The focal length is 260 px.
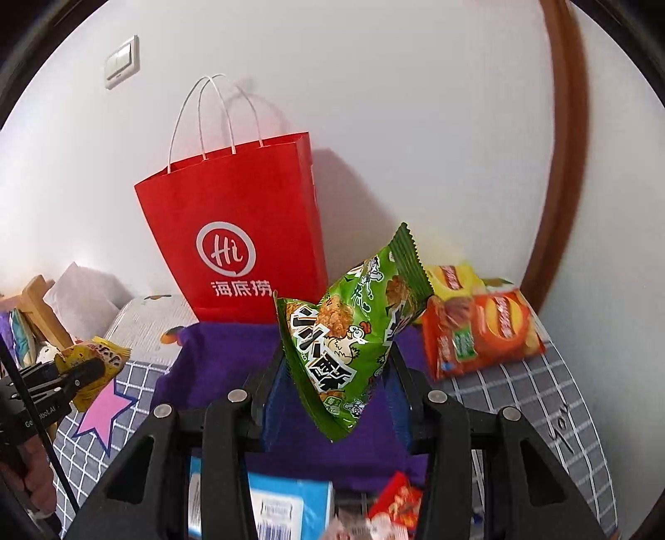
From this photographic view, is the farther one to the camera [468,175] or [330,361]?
[468,175]

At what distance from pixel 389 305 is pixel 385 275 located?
1.1cm

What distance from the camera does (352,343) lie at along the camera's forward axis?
0.295 ft

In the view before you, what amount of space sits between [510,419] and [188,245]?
35.9cm

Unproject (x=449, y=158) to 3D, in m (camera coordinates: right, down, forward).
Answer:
(0.181, -0.199, 0.348)

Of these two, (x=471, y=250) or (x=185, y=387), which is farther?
(x=471, y=250)

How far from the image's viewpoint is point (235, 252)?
11.90 inches

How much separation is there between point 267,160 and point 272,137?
4.93 inches

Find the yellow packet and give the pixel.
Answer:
(109, 359)

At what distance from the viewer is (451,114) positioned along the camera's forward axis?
0.993ft

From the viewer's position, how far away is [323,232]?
1.397 feet

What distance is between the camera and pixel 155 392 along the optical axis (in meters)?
0.26

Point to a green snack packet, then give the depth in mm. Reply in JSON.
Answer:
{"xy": [353, 332], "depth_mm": 90}

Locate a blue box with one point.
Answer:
[282, 506]

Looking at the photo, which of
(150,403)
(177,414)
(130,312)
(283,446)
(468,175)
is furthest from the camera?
(130,312)

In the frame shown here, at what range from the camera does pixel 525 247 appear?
0.45 m

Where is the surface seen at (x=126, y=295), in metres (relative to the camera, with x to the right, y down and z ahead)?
(-0.542, 0.032, 0.496)

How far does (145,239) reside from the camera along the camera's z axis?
1.351ft

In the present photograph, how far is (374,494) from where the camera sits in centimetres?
19.3

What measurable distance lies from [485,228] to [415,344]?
11.18 inches
